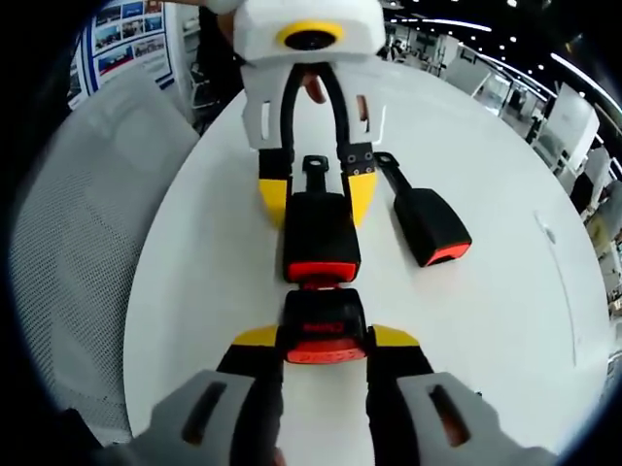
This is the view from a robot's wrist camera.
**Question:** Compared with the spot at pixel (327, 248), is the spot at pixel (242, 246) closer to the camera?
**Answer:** No.

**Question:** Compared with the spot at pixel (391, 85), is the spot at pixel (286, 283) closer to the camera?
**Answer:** Yes.

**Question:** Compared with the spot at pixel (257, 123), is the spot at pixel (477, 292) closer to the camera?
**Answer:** No.

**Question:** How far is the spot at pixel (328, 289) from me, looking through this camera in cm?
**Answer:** Looking through the camera, the spot at pixel (328, 289) is about 12.6 cm away.

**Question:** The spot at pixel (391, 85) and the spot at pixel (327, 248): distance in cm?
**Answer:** The direct distance between the spot at pixel (391, 85) and the spot at pixel (327, 248) works out to 66.8 cm.

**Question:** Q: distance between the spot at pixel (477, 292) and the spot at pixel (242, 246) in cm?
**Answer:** The distance of the spot at pixel (477, 292) from the spot at pixel (242, 246) is about 21.8 cm.

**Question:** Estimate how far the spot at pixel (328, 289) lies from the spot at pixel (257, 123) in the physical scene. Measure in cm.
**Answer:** The distance from the spot at pixel (257, 123) to the spot at pixel (328, 289) is 11.9 cm.

